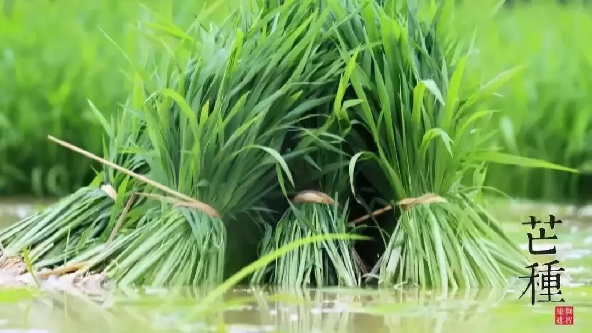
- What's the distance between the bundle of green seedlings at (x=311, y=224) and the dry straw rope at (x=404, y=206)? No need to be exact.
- 0.1 m.
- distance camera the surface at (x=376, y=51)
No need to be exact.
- 1.3 m.
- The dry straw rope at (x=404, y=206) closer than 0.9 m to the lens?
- No.
